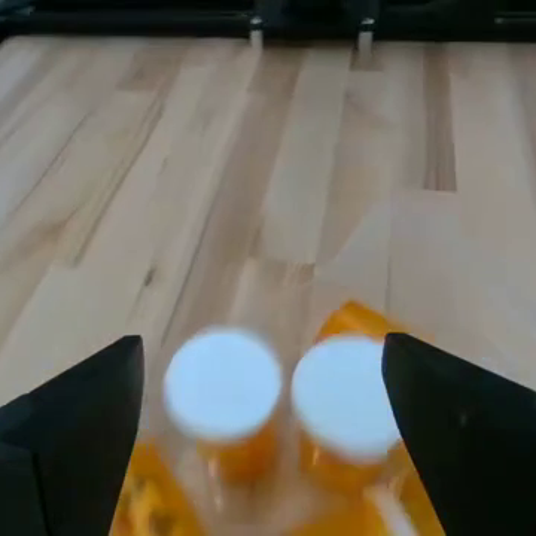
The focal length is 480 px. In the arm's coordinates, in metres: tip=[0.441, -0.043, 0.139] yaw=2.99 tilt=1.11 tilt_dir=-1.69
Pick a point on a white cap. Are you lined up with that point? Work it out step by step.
White cap: at (222, 378)
Going straight down, the gripper lands: below the picture
Gap right in the picture ~ -0.017 m
Gap up in the picture ~ 0.037 m
Picture right, in the arm's axes = (cos(yaw), sin(yaw)) = (cos(2.99), sin(2.99)) = (-0.989, 0.151)
Picture up, in the arm's axes = (-sin(yaw), cos(yaw)) = (-0.151, -0.989)
Move = gap right * picture right + gap up * picture up = -0.017 * (-0.989, 0.151) + 0.037 * (-0.151, -0.989) = (0.011, -0.039) m
Goal = tip + move = (0.441, -0.043) + (0.011, -0.039) = (0.452, -0.082) m
Length of the move = sqrt(0.011**2 + (-0.039)**2) = 0.041 m
Lined up (within 0.02 m)? 0.041 >= 0.02, so no
